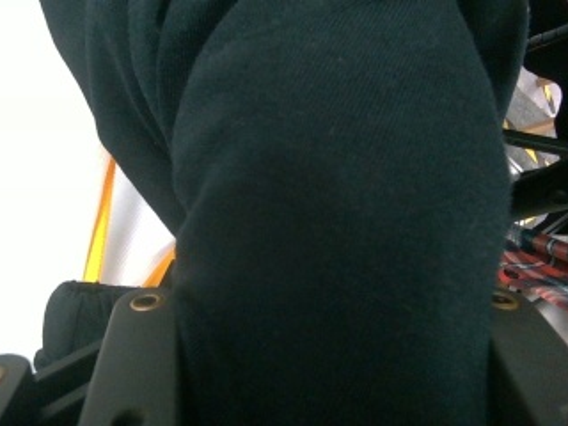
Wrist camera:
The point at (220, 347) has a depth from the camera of 67 mm.
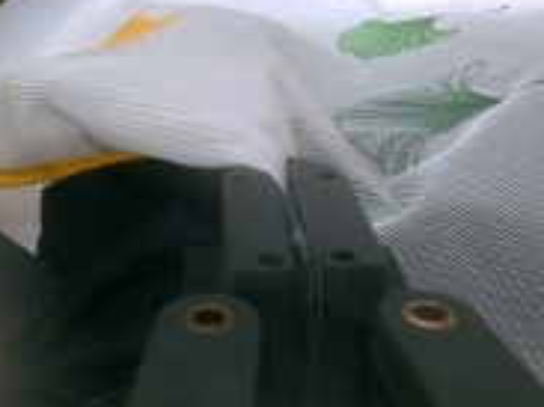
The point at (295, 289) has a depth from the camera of 83 mm.
